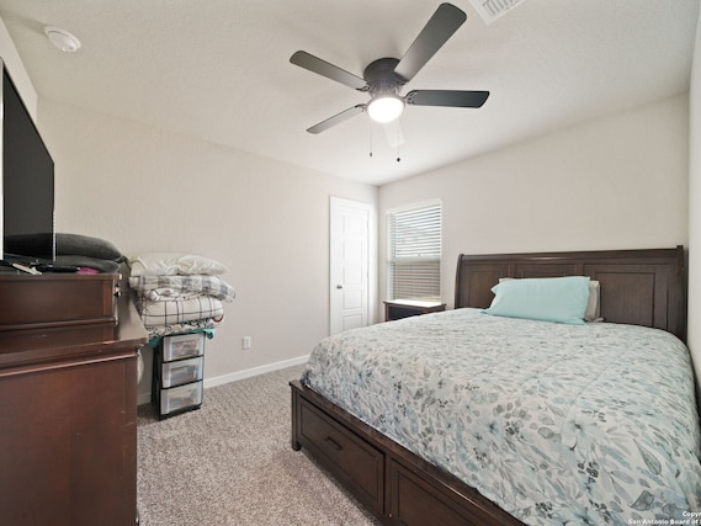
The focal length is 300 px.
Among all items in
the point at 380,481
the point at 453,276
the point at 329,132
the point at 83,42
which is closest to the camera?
the point at 380,481

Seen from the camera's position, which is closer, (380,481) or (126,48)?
(380,481)

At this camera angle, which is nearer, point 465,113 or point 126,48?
point 126,48

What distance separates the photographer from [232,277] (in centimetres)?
306

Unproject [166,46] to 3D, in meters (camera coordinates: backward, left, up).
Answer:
(-1.69, 1.07, 1.26)

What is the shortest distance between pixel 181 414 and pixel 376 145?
303cm

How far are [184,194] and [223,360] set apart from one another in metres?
1.68

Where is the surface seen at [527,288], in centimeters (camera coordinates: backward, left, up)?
(-259, -150, -22)

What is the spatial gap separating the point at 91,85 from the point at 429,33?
2.29 metres

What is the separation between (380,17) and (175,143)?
2.15 m

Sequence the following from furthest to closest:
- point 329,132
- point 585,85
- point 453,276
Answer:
1. point 453,276
2. point 329,132
3. point 585,85

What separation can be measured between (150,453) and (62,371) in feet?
5.32

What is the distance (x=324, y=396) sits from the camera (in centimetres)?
175

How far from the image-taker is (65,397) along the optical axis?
26.8 inches

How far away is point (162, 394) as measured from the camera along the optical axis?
2247 millimetres

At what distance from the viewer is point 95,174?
91.9 inches

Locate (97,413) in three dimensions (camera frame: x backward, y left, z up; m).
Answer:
(-0.72, 0.63, -0.37)

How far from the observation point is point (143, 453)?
184 cm

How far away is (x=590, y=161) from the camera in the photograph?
2670mm

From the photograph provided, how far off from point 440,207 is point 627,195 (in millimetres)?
1729

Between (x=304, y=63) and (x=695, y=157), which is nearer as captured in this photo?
(x=304, y=63)

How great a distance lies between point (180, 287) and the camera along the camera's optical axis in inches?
90.9

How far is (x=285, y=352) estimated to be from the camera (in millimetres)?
3481
